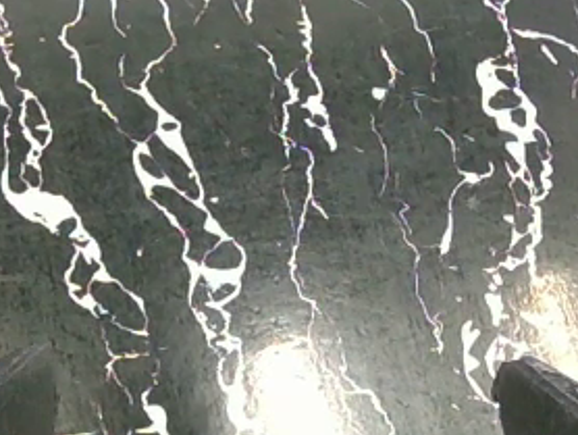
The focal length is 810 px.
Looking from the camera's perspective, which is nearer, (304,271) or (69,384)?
(69,384)

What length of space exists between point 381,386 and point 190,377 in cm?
8.2

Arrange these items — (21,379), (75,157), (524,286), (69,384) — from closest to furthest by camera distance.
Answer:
1. (21,379)
2. (69,384)
3. (75,157)
4. (524,286)

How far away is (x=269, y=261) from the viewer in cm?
34.9

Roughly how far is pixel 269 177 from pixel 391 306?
0.256 feet

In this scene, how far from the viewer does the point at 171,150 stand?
353mm

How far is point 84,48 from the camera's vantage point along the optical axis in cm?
35.6

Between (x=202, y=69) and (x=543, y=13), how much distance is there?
171mm

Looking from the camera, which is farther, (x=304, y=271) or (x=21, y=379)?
(x=304, y=271)

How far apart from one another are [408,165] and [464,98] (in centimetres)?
4.4

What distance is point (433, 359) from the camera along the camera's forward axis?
0.353 meters

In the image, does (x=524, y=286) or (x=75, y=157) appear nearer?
(x=75, y=157)

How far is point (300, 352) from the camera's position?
1.124 ft

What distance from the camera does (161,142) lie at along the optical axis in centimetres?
35.3

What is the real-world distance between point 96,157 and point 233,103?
2.54 inches

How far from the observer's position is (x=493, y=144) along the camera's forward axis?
38.2cm

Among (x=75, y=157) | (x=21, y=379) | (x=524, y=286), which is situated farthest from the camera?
(x=524, y=286)

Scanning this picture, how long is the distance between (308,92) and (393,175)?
54 mm

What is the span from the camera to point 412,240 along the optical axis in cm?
36.4

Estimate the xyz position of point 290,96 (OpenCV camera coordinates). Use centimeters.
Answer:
(0.0, -5.4, 36.9)

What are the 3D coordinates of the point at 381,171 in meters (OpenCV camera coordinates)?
(0.042, -0.020, 0.369)

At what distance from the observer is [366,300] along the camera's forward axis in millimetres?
353

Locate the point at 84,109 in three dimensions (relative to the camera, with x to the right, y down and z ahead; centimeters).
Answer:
(-8.7, -4.6, 35.0)
